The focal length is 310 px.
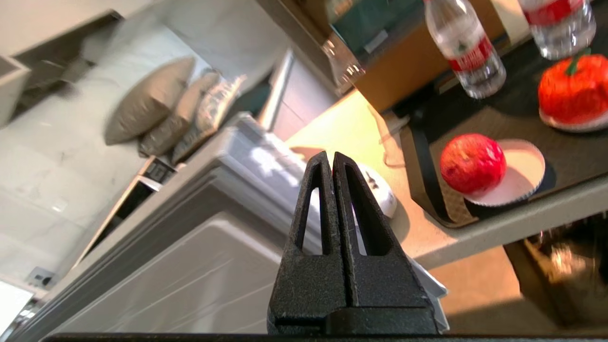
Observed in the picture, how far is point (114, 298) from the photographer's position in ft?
1.11

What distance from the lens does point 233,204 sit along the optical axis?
0.24m

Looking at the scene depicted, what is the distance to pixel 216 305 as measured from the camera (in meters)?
0.33

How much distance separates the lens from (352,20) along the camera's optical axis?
0.55 metres

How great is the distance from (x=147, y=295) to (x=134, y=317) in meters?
0.07

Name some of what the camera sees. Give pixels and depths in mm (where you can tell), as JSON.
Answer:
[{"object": "smooth red fruit", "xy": [471, 163], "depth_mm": 357}, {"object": "small white dish", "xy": [520, 177]}, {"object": "fuzzy orange-red fruit", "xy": [573, 91], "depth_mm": 333}, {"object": "dark tray", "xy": [503, 119]}]

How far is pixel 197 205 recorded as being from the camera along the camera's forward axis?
0.795 ft

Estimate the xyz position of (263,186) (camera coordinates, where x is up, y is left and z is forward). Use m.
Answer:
(-0.012, 0.033, 0.242)

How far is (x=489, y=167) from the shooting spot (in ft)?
1.16

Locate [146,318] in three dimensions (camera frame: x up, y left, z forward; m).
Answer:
(-0.179, 0.193, 0.371)

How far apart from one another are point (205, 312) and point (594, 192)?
44.0 cm

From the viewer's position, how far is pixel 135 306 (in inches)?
13.74

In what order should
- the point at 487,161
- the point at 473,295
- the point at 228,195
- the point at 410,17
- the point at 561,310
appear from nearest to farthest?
the point at 228,195, the point at 487,161, the point at 410,17, the point at 561,310, the point at 473,295

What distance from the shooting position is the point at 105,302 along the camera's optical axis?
0.35m

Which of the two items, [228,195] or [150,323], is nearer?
[228,195]

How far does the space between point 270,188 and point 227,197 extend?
3.4 cm

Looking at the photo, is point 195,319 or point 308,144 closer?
point 195,319

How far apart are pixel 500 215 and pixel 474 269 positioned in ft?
3.52
